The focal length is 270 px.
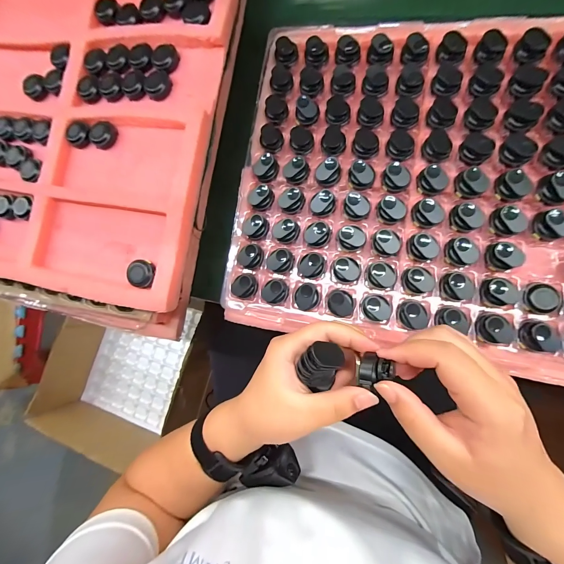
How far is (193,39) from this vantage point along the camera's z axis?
300 mm

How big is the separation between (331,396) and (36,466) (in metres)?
1.543

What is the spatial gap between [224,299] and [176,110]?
0.217 metres

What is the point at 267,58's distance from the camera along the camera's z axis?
0.349 meters

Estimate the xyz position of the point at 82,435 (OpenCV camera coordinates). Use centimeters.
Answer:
(-62.3, 48.0, 86.0)

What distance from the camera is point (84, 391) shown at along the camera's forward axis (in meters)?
0.837

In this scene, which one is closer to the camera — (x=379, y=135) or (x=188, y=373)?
(x=379, y=135)

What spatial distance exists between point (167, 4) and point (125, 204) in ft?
0.762

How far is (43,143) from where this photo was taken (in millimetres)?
330

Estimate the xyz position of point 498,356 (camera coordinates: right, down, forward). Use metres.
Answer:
(0.216, 0.074, 0.273)

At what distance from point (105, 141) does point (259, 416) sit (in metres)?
0.336

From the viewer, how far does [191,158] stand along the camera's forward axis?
283mm

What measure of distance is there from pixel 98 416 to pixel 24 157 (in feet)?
2.863

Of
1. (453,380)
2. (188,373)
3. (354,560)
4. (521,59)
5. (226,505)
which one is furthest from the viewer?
(188,373)

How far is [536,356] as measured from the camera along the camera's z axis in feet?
0.857

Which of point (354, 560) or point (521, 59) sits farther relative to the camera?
point (521, 59)

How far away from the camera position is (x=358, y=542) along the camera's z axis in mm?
213

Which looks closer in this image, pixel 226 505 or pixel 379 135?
pixel 226 505

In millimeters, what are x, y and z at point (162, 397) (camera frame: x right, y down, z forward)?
(-347, 336, 797)

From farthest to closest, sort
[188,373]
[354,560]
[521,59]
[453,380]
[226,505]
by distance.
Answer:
[188,373] → [521,59] → [226,505] → [354,560] → [453,380]

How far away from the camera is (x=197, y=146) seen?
28.6 centimetres

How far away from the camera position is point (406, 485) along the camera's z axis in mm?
332

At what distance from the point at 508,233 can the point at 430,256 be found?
0.246ft
